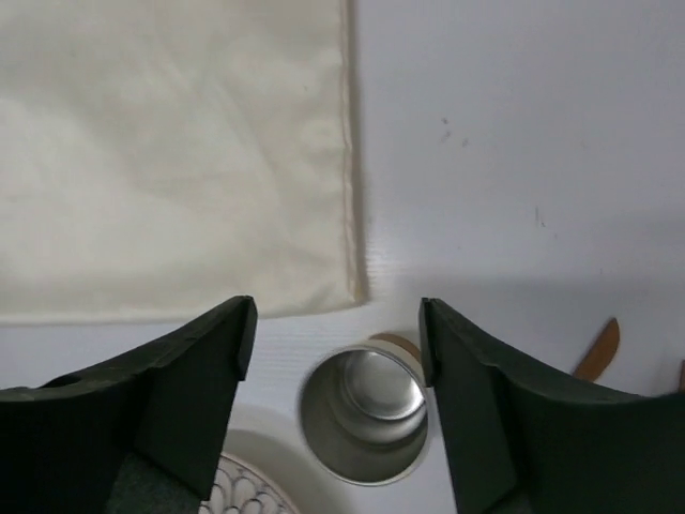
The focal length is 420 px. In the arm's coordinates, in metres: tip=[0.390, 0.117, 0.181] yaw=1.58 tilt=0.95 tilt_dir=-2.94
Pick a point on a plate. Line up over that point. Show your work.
Plate: at (241, 492)
Spot straight below the gripper: (404, 293)
Gap right in the picture ≈ -0.130 m
Gap up in the picture ≈ -0.160 m
Picture right, in the arm's axes = (cos(yaw), sin(yaw)) = (cos(1.58), sin(1.58)) = (-0.009, 1.000)
Picture up, in the arm's axes = (-sin(yaw), cos(yaw)) = (-1.000, -0.009)
Move = gap right × picture right + gap up × picture up = -0.130 × (-0.009, 1.000) + (-0.160) × (-1.000, -0.009) = (0.161, -0.129) m
Target = tip + move = (0.390, 0.117) + (0.161, -0.129) = (0.551, -0.012) m
Distance to move = √(0.161² + (-0.129)²) = 0.206 m
Lined up already (within 0.02 m)? 0.206 ≥ 0.02, so no
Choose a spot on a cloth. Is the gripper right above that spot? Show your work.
Cloth: at (174, 131)
Spot straight below the gripper: (404, 293)
Gap right in the picture ≈ -0.189 m
Gap up in the picture ≈ 0.132 m
Picture right, in the arm's axes = (cos(yaw), sin(yaw)) = (cos(1.58), sin(1.58)) = (-0.009, 1.000)
Picture up, in the arm's axes = (-sin(yaw), cos(yaw)) = (-1.000, -0.009)
Move = gap right × picture right + gap up × picture up = -0.189 × (-0.009, 1.000) + 0.132 × (-1.000, -0.009) = (-0.130, -0.190) m
Target = tip + move = (0.390, 0.117) + (-0.130, -0.190) = (0.260, -0.073) m
Distance to move = √((-0.130)² + (-0.190)²) = 0.230 m
Lined up (within 0.02 m)? 0.230 ≥ 0.02, so no
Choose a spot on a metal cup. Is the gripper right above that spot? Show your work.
Metal cup: at (362, 398)
Spot straight below the gripper: (404, 293)
Gap right in the picture ≈ -0.031 m
Gap up in the picture ≈ -0.078 m
Picture right, in the arm's axes = (cos(yaw), sin(yaw)) = (cos(1.58), sin(1.58)) = (-0.009, 1.000)
Picture up, in the arm's axes = (-sin(yaw), cos(yaw)) = (-1.000, -0.009)
Move = gap right × picture right + gap up × picture up = -0.031 × (-0.009, 1.000) + (-0.078) × (-1.000, -0.009) = (0.078, -0.030) m
Target = tip + move = (0.390, 0.117) + (0.078, -0.030) = (0.468, 0.087) m
Distance to move = √(0.078² + (-0.030)²) = 0.084 m
Lined up (within 0.02 m)? 0.084 ≥ 0.02, so no
